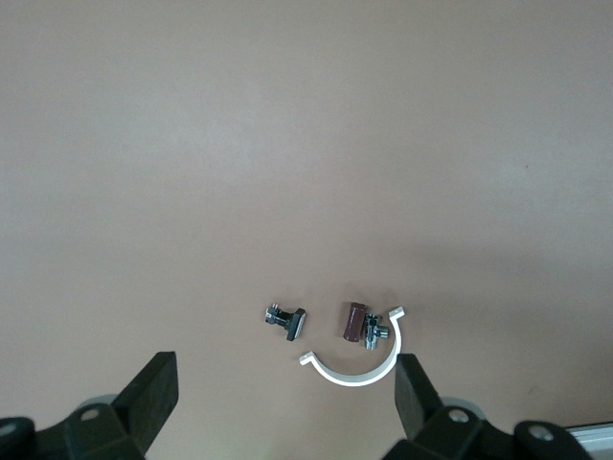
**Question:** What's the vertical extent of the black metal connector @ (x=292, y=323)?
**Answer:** 1.1 in

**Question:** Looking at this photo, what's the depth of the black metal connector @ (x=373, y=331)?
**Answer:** 24.5 in

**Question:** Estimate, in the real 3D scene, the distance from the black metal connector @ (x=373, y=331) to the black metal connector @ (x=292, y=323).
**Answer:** 5.3 in

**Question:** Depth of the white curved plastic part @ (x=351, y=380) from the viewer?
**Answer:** 25.3 in

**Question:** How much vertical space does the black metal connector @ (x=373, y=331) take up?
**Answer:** 0.8 in

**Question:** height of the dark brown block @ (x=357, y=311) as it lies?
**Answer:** 1.0 in

